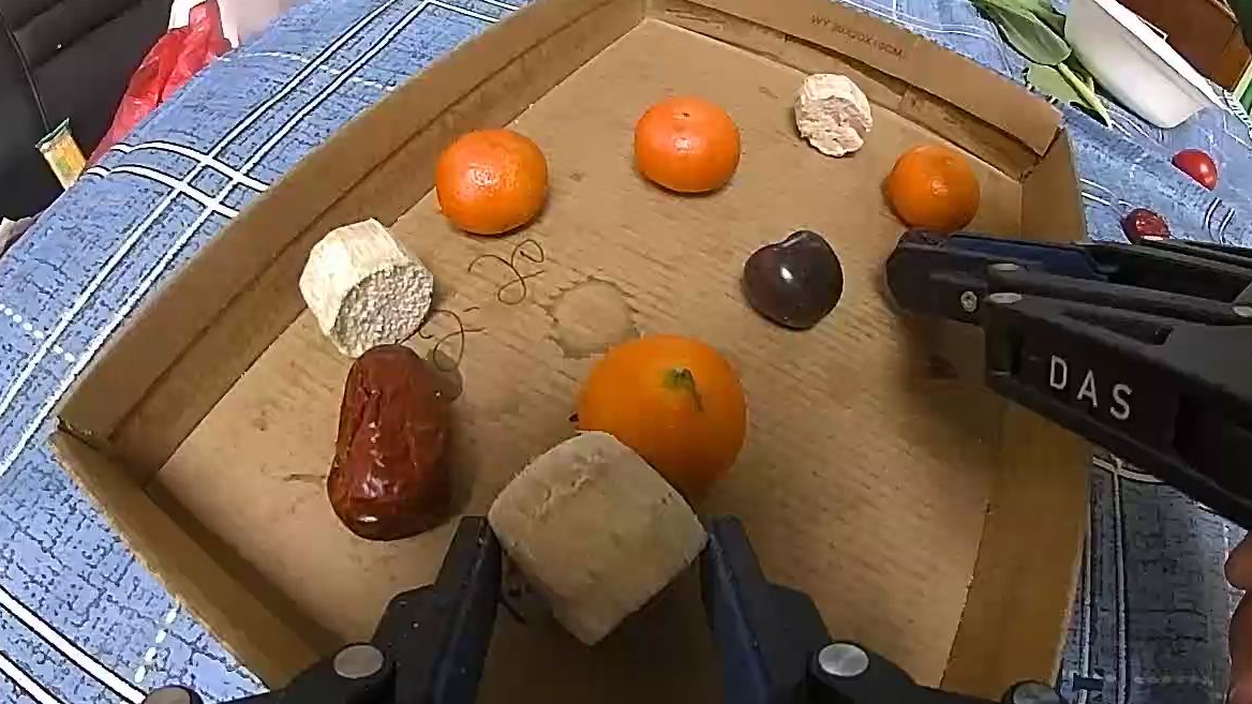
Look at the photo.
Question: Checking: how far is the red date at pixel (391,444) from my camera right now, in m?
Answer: 0.124 metres or so.

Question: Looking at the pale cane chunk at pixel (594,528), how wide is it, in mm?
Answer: Roughly 29 millimetres.

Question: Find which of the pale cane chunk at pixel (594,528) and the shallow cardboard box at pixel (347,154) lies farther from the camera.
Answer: The shallow cardboard box is farther.

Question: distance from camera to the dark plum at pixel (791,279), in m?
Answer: Approximately 0.166 metres.

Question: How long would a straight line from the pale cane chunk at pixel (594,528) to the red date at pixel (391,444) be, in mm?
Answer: Roughly 46 millimetres in a straight line.

